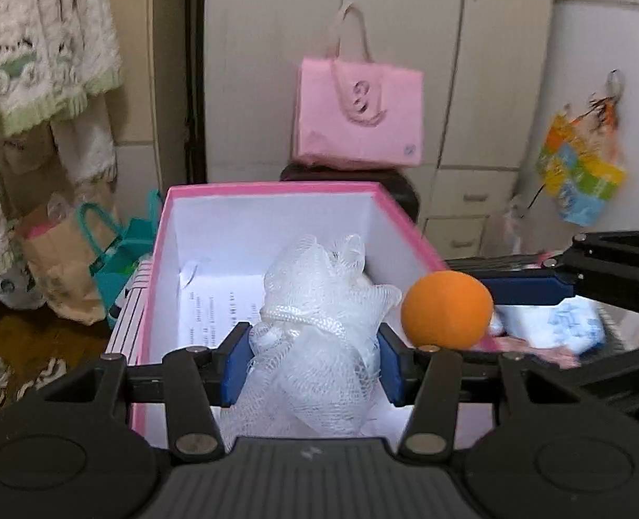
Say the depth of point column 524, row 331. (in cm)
33 cm
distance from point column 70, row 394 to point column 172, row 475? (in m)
0.04 m
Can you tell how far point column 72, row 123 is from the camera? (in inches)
35 in
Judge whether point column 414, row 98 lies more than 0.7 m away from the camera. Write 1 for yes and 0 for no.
1
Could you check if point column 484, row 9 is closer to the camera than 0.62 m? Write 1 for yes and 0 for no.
0
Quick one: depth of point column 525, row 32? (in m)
0.94 m
